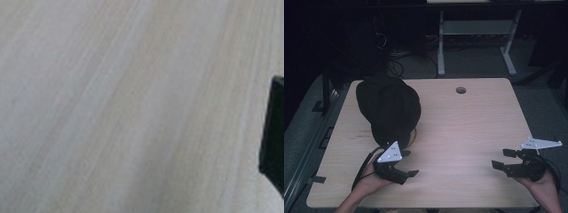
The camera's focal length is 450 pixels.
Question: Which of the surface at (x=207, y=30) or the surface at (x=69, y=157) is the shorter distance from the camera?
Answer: the surface at (x=69, y=157)

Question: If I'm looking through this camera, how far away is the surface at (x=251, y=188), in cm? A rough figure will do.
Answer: 17 cm

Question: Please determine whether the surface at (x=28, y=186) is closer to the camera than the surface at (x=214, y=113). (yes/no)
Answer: yes

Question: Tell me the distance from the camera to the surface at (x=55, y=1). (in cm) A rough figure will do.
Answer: 21 cm

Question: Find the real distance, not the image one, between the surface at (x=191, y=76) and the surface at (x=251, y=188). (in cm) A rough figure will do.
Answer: 5 cm

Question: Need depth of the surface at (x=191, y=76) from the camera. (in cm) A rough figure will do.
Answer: 19 cm

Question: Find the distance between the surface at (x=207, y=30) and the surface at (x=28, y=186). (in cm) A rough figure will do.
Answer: 10 cm

